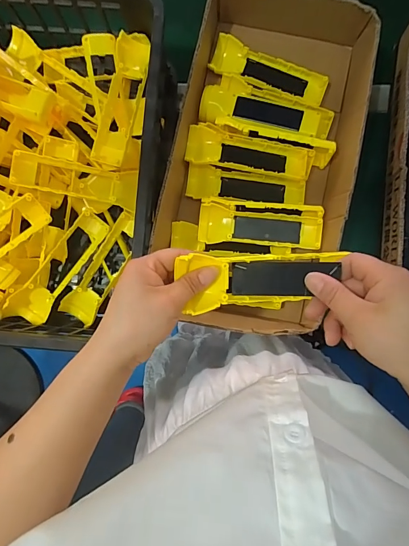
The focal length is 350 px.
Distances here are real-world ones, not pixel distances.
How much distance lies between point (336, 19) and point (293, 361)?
48.3 cm

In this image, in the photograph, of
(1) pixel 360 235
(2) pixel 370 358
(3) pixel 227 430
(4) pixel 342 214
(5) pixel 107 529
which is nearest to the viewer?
(5) pixel 107 529

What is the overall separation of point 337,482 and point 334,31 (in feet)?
1.894

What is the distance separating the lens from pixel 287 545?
6.88 inches

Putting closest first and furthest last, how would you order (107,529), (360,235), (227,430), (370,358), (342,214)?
(107,529)
(227,430)
(370,358)
(342,214)
(360,235)

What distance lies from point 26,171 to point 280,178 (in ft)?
1.084

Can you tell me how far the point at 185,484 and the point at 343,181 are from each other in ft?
1.329

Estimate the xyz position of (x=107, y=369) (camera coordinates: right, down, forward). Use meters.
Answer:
(-0.074, 0.074, 0.270)

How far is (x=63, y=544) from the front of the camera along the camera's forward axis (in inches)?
6.77

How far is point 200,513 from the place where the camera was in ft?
0.608

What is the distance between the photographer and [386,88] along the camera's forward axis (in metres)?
0.522

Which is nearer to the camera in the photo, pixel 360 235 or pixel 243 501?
pixel 243 501

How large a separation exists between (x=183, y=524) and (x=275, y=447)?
0.218ft

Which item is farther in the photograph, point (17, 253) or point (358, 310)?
point (17, 253)

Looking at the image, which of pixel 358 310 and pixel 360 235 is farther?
pixel 360 235

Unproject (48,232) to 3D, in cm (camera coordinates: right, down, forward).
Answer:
(-21.7, -5.6, 49.1)

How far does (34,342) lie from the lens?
0.382 m

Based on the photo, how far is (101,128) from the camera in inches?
18.05

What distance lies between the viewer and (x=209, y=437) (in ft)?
0.726

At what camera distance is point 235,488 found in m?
0.194

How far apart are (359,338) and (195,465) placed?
0.151 meters

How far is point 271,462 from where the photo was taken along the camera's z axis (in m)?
0.206

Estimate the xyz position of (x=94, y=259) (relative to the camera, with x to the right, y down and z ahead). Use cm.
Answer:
(-14.8, -1.9, 47.8)
